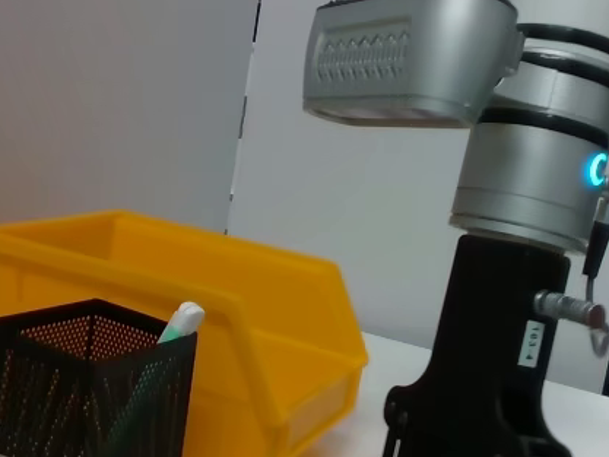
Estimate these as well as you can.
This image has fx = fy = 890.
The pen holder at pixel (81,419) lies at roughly 39.8 centimeters from the camera.
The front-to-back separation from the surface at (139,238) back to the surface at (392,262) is 23.0 centimeters.
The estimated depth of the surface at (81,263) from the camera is 52.2 centimeters.
